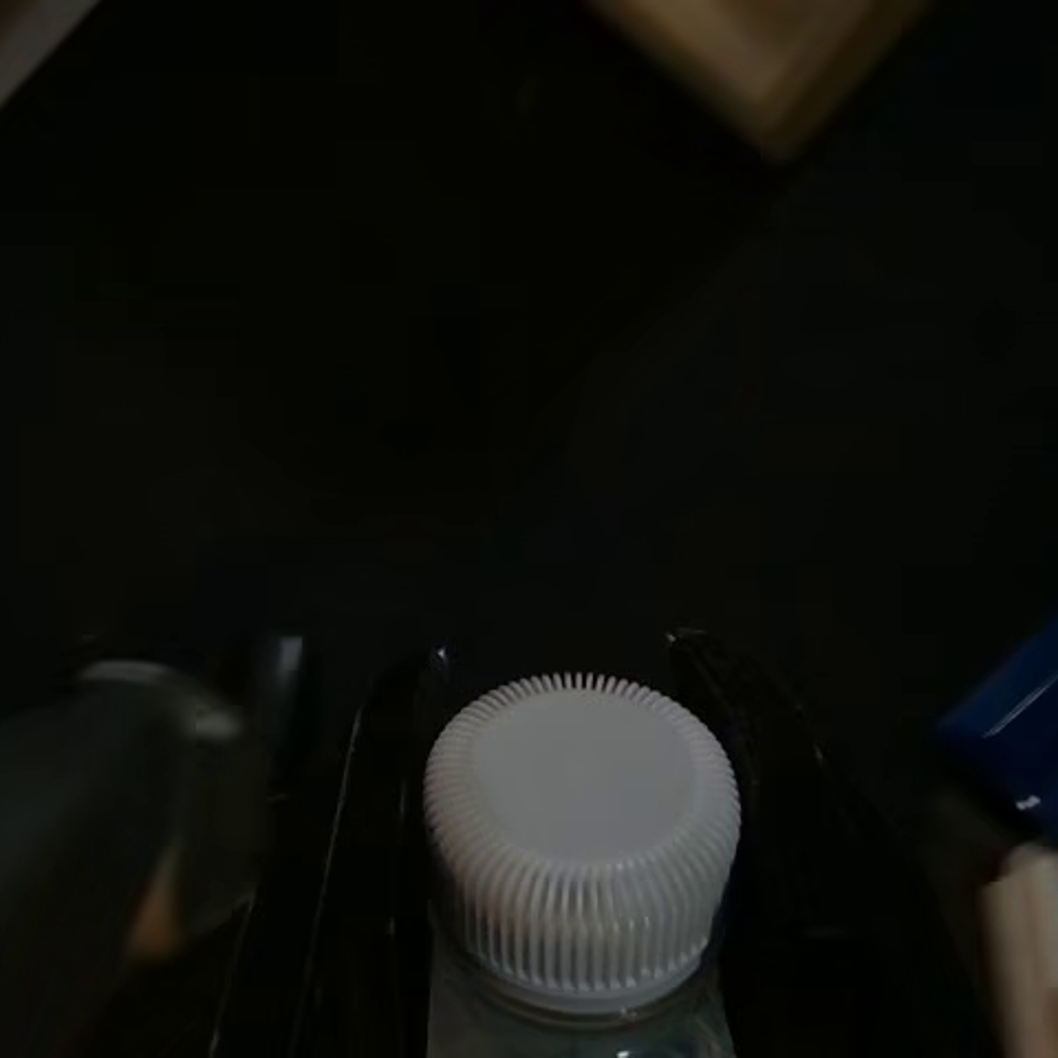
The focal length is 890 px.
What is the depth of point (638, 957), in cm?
6.7
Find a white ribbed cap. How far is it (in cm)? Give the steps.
Position in the image: (578, 792)
Edges: (583, 675), (583, 1012)
Size in pixels = 1012 - 675 = 337 px
True size ≈ 2.7 cm
Distance from the camera = focal length × true size / size in pixels = 890 × 2.7 / 337 = 7.1 cm
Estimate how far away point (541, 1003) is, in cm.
7.1
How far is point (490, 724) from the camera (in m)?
0.073
